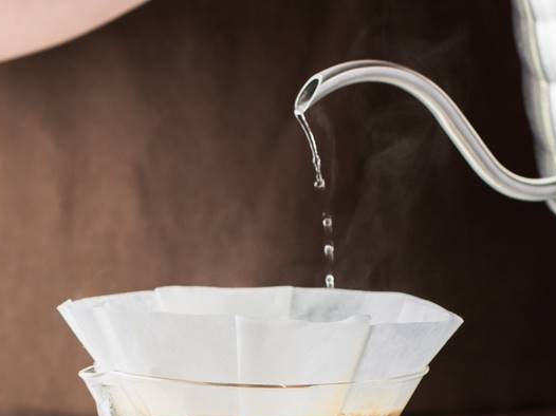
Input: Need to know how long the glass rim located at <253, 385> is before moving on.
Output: 140mm
